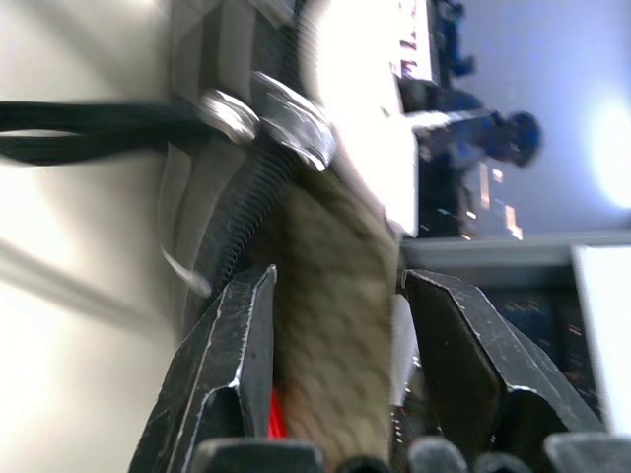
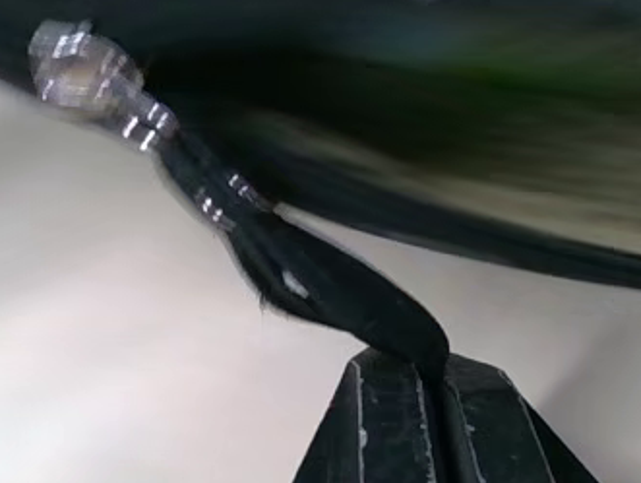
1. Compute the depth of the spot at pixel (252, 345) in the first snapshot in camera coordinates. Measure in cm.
The spot at pixel (252, 345) in the first snapshot has a depth from the camera of 6.8 cm.
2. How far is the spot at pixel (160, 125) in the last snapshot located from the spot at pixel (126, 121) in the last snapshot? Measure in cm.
Measured in 3D, the distance from the spot at pixel (160, 125) in the last snapshot to the spot at pixel (126, 121) in the last snapshot is 0.4 cm.
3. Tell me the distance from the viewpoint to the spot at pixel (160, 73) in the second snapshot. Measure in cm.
In camera coordinates, the spot at pixel (160, 73) in the second snapshot has a depth of 10.2 cm.
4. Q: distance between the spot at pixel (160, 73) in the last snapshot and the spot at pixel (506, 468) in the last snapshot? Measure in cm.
As the crow flies, the spot at pixel (160, 73) in the last snapshot to the spot at pixel (506, 468) in the last snapshot is 6.7 cm.
